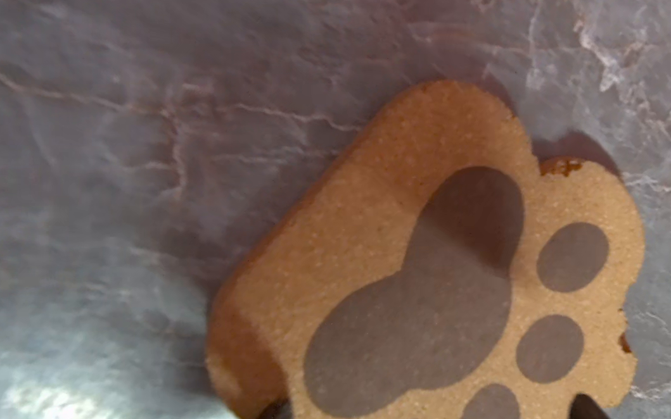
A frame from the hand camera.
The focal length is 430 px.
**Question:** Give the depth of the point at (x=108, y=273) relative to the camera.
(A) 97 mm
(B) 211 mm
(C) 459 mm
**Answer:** (A) 97 mm

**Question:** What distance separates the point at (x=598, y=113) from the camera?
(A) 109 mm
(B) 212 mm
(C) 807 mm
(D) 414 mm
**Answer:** (A) 109 mm

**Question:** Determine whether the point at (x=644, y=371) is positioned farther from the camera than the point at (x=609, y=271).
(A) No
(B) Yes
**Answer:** (B) Yes

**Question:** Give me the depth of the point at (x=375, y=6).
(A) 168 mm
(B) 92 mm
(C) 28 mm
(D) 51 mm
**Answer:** (B) 92 mm

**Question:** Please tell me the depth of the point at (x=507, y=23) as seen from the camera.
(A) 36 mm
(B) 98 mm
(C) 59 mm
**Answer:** (B) 98 mm

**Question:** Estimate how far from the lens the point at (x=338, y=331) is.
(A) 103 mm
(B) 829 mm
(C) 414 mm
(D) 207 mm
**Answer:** (A) 103 mm

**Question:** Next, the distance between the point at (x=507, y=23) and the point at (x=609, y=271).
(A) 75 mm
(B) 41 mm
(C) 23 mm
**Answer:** (A) 75 mm

